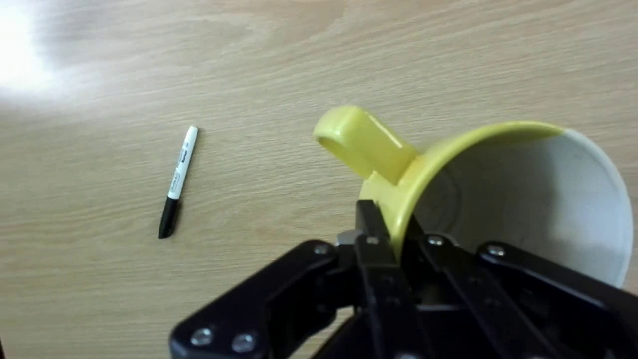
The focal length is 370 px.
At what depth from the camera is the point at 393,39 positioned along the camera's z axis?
0.365 m

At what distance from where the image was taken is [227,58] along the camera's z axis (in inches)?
15.29

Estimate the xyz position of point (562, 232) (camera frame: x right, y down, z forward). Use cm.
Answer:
(11.4, 2.4, 17.2)

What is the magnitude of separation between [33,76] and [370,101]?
0.385 metres

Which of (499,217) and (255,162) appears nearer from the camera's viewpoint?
(499,217)

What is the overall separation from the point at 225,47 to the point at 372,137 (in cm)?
29.6

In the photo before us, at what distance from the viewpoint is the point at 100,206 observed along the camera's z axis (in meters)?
0.434

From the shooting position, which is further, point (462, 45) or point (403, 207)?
point (462, 45)

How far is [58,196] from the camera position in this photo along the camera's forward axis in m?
0.439

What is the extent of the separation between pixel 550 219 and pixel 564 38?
256mm

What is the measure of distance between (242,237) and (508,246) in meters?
0.334

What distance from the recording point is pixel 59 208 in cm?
44.1

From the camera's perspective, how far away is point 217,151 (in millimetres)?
405

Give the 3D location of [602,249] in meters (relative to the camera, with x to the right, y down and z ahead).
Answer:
(0.119, 0.029, 0.155)

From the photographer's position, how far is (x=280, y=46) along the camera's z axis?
0.380 metres

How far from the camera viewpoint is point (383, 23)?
0.364 meters

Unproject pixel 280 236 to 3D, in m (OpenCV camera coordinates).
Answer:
(-0.045, 0.061, 0.411)

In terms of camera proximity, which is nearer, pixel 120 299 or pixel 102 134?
pixel 102 134

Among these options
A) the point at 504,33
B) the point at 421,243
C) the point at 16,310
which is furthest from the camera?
the point at 16,310

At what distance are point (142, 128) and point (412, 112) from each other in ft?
0.973

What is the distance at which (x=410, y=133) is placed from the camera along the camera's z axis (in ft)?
1.233

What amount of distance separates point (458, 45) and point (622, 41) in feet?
0.477

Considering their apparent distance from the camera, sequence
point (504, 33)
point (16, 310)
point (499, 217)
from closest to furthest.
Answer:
point (499, 217), point (504, 33), point (16, 310)
